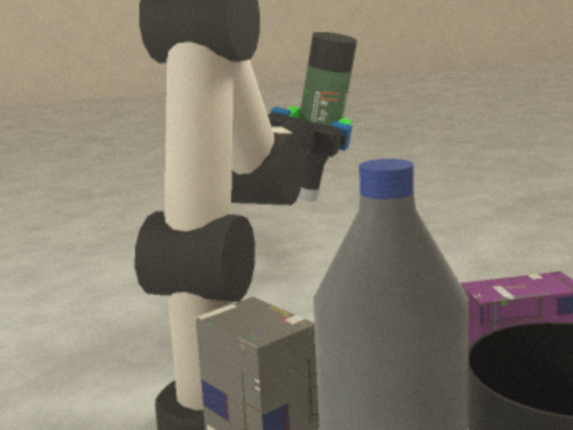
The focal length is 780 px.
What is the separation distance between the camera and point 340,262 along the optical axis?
438 mm

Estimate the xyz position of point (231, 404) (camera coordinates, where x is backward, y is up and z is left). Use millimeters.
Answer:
(-645, -154, 45)

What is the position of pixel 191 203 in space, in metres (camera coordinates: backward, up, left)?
(-0.689, 0.010, 0.084)

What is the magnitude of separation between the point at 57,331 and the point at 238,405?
44.7cm

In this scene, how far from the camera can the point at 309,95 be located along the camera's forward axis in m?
1.034

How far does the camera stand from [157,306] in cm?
106.7

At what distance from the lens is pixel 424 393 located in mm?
425

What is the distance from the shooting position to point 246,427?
635mm

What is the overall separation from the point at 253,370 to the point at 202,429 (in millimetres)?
138

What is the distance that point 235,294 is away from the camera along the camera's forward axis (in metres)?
0.704

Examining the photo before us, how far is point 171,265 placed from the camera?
688mm

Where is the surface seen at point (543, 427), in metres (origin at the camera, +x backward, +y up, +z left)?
(-0.590, -0.157, -0.189)

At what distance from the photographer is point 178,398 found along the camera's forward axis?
748 millimetres

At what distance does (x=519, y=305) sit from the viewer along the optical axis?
2.789 feet

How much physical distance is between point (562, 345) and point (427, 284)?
37.2 centimetres
